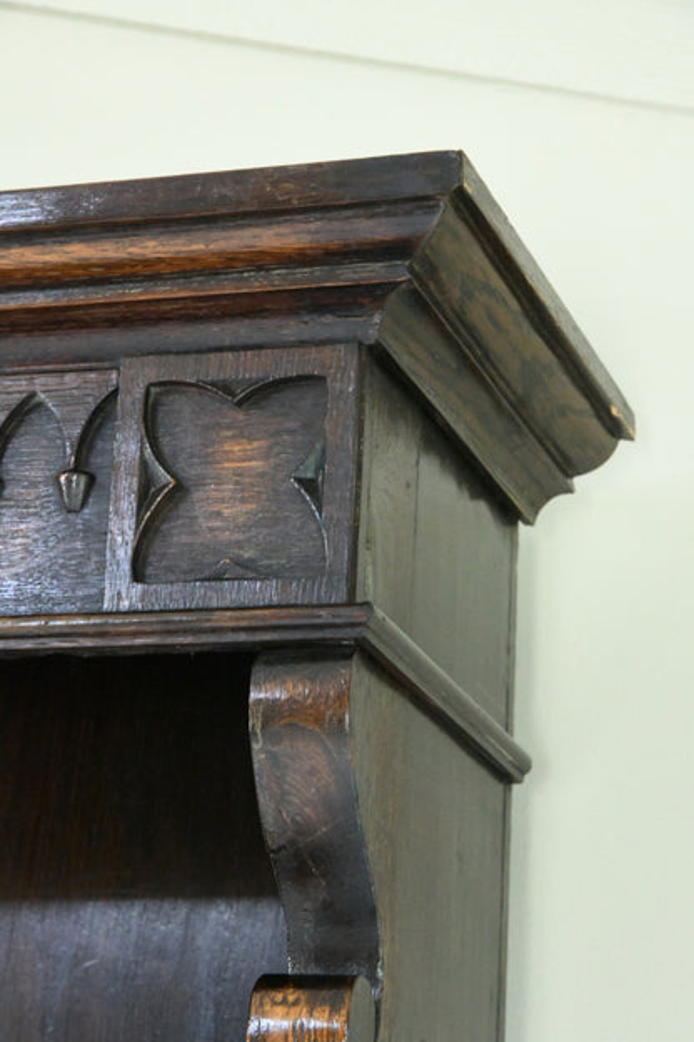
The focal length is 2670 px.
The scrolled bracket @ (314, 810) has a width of 0.06 meters.
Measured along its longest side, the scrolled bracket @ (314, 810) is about 0.20 meters.
